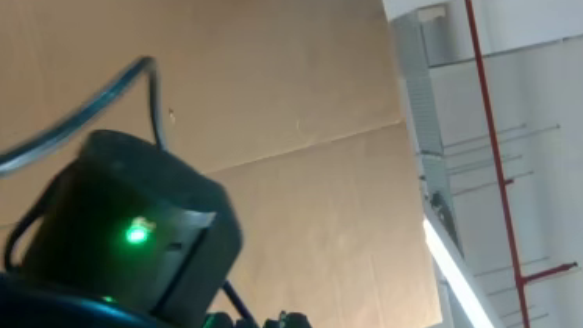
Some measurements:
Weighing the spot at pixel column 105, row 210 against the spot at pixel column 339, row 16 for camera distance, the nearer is the spot at pixel column 105, row 210.
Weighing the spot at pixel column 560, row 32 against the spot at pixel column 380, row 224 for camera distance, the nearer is the spot at pixel column 380, row 224.
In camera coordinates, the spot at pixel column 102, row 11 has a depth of 810 mm.
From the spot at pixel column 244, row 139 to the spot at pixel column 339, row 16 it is 274 mm.
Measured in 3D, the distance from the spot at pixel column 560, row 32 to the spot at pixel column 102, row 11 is 2371 mm.
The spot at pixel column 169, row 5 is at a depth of 833 mm.
